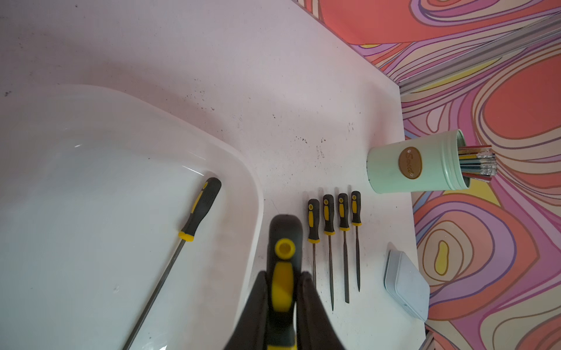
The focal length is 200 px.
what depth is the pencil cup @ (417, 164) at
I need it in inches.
Along the camera's viewing axis, the pencil cup @ (417, 164) is 14 inches out.

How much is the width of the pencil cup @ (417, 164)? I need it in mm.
The width of the pencil cup @ (417, 164) is 96 millimetres.

